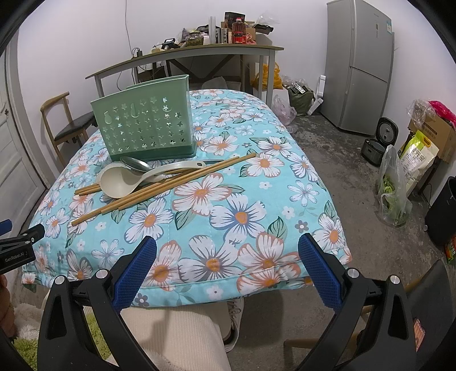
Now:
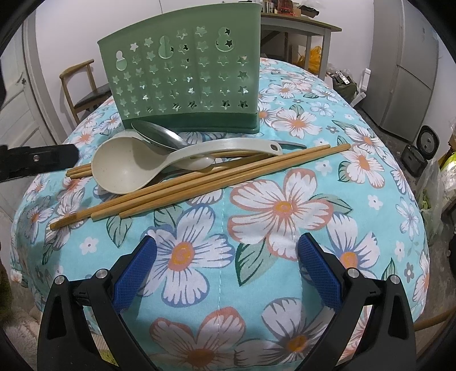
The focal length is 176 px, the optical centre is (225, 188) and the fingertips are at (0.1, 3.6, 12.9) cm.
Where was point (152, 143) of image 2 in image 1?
[132, 169]
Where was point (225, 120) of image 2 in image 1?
[173, 151]
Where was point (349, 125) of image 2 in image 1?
[263, 138]
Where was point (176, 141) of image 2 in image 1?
[145, 167]
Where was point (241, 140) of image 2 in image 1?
[179, 163]
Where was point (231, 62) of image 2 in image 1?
[172, 117]
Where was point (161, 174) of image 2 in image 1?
[139, 186]
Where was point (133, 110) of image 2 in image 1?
[117, 148]
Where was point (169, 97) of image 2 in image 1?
[139, 140]
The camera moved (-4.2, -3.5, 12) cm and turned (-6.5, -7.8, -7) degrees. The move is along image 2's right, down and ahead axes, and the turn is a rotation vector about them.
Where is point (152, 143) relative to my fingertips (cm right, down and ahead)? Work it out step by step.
In image 1: (132, 169)
Lens distortion: too large to triangulate
Depth by eye ≈ 15.2 cm
Right of the camera ≈ -6.9 cm
Down from the camera ≈ -4.2 cm
From the fingertips = (right, down, depth) − fingertips = (-6.9, -4.2, 15.2) − (0.1, 3.6, 12.9) = (-7.0, -7.8, 2.3) cm
Between the fingers? no
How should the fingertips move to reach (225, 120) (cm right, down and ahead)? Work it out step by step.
In image 1: (173, 151)
Lens distortion: too large to triangulate
Depth by eye ≈ 18.5 cm
Right of the camera ≈ -0.1 cm
Down from the camera ≈ -7.6 cm
From the fingertips = (right, down, depth) − fingertips = (-0.1, -7.6, 18.5) − (0.1, 3.6, 12.9) = (-0.2, -11.2, 5.6) cm
Between the fingers? no
